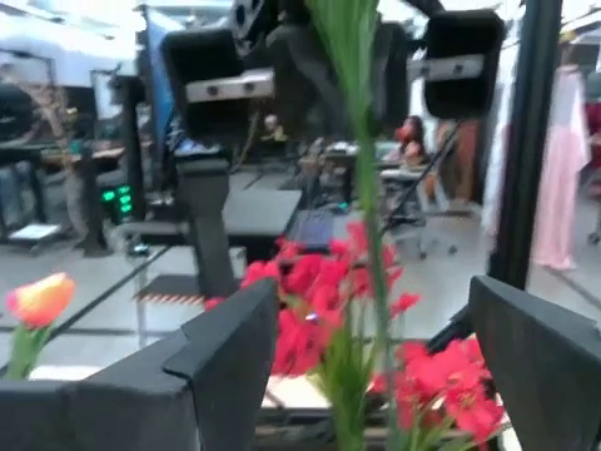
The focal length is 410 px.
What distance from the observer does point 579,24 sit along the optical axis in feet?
13.834

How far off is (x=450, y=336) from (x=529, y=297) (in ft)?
1.495

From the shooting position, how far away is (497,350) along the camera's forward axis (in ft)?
0.285

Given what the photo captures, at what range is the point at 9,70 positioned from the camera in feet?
15.541

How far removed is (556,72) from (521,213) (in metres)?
0.154

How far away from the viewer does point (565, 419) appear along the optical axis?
2.53 inches

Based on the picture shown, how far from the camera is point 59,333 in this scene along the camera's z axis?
260.6cm

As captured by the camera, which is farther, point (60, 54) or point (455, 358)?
point (60, 54)

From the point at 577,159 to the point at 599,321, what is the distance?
56.30 inches

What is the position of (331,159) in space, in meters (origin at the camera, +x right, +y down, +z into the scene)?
(0.278, -0.580, 3.585)

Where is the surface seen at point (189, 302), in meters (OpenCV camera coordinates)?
(-0.779, 0.548, 2.963)

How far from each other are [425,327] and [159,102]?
84.36 inches

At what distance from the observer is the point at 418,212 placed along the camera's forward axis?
4041 millimetres

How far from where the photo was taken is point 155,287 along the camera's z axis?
322.9cm

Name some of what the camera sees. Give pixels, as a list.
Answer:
- stalk (367, 189)

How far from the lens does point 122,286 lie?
3300 millimetres

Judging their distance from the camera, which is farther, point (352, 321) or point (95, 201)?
point (95, 201)

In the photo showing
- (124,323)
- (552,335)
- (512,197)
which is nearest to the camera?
(552,335)
